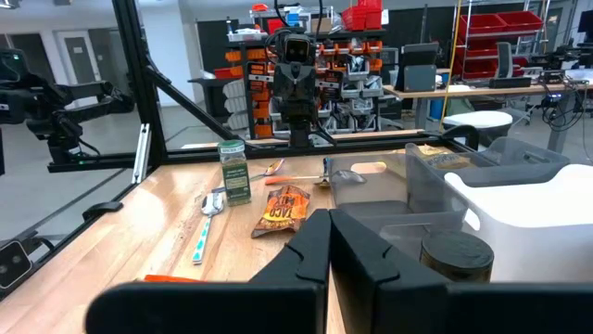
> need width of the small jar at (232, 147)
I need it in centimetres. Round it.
4 centimetres.
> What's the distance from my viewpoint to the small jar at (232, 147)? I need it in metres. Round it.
0.51 metres.
